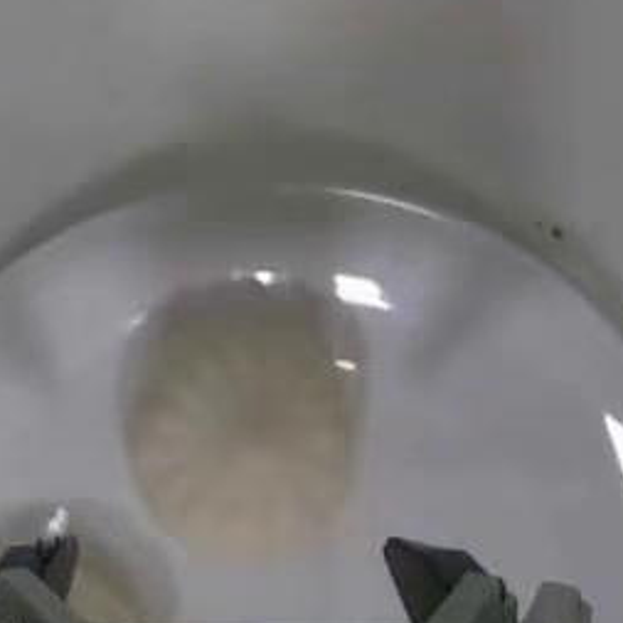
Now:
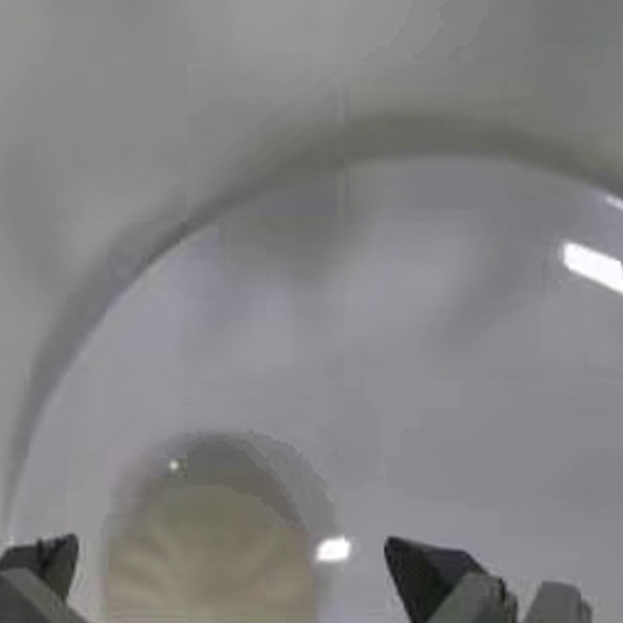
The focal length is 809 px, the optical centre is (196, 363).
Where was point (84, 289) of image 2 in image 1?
out of view
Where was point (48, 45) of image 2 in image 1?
out of view
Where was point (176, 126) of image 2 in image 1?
out of view
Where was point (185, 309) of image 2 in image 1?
out of view
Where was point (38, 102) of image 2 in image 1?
out of view
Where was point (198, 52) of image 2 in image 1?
out of view
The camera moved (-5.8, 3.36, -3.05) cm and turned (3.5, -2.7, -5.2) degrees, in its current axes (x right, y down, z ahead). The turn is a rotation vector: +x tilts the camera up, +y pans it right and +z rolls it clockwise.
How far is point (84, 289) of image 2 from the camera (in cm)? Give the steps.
In image 1: out of view, so can't triangulate
Depth by eye: about 32.2 cm
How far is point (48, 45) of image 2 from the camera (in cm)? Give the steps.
In image 1: out of view, so can't triangulate
Depth by eye: about 32.3 cm
